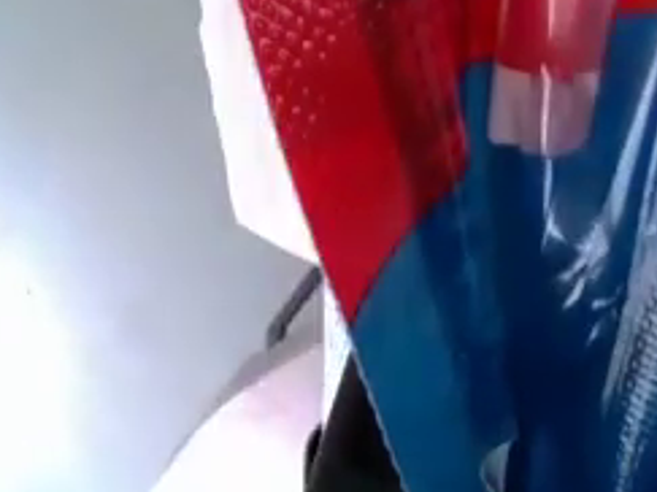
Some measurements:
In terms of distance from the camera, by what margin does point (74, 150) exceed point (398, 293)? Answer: Around 1.47 meters.
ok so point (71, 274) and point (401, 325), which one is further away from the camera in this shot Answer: Point (71, 274).
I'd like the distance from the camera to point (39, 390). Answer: Around 1.57 meters.
